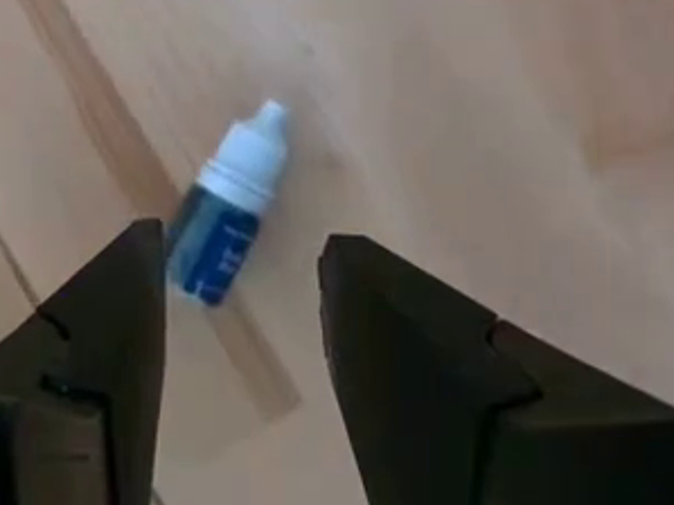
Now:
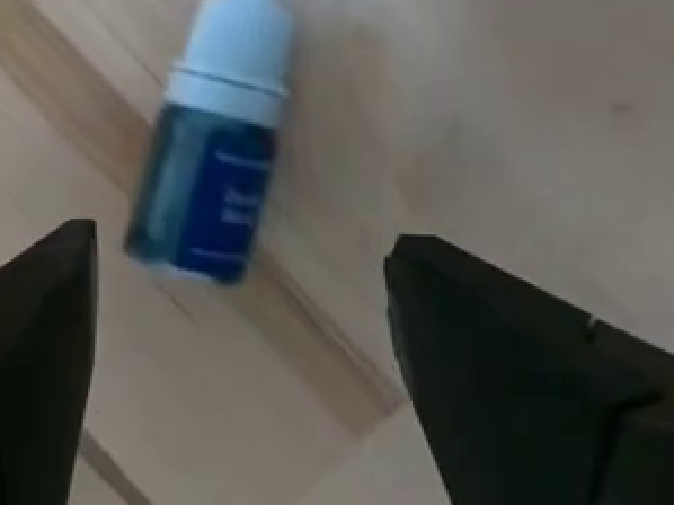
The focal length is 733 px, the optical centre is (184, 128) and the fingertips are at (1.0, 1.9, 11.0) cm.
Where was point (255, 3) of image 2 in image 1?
[268, 137]
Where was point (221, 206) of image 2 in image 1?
[220, 260]
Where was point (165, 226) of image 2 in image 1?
[182, 265]
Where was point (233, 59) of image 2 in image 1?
[246, 169]
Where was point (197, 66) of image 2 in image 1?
[222, 167]
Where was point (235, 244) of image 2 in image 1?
[222, 283]
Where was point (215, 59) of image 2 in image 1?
[234, 166]
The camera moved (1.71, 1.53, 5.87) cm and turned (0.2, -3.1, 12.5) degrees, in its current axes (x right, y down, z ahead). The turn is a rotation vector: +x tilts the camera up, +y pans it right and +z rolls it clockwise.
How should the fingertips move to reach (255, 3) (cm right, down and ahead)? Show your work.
Same point in image 1: (268, 137)
Lens distortion: small
With the camera's turn undone = (268, 137) rotated by (-0.2, 3.1, -12.5) degrees = (308, 117)
Parallax in y = 117 - 3 = 114 px
Pixels from centre = 117 - 128 = -11 px
Depth = (focal length * move down - pixels from centre * move ahead) / parallax = (733 * 1.53 - (-11) * 5.87) / 114 = (1121.49 - (-64.57)) / 114 = 1186.06 / 114 = 10.4 cm
Right of the camera = (x - centre x) * depth / focal length = (255 - 184) * 10.4 / 733 = 1.0 cm
Down from the camera = (y - centre y) * depth / focal length = (3 - 128) * 10.4 / 733 = -1.8 cm
Offset = (right, down, depth) - fingertips = (1.0, -1.8, 10.4) - (1.0, 1.9, 11.0) = (0.0, -3.7, -0.6) cm
Would closing now pinch that exact spot? no
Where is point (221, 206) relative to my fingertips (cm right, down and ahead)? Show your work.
Same point in image 1: (220, 260)
Lens distortion: small
With the camera's turn undone = (220, 260) rotated by (-0.2, 3.1, -12.5) degrees = (288, 248)
Parallax in x = 288 - 221 = 67 px
Pixels from centre = 288 - 184 = 104 px
Depth = (focal length * move right - pixels from centre * move ahead) / parallax = (733 * 1.71 - 104 * 5.87) / 67 = (1253.43 - 610.48) / 67 = 642.95 / 67 = 9.6 cm
Right of the camera = (x - centre x) * depth / focal length = (221 - 184) * 9.6 / 733 = 0.5 cm
Down from the camera = (y - centre y) * depth / focal length = (206 - 128) * 9.6 / 733 = 1.0 cm
Offset = (right, down, depth) - fingertips = (0.5, 1.0, 9.6) - (1.0, 1.9, 11.0) = (-0.5, -0.9, -1.4) cm
Would closing now pinch that exact spot? maybe
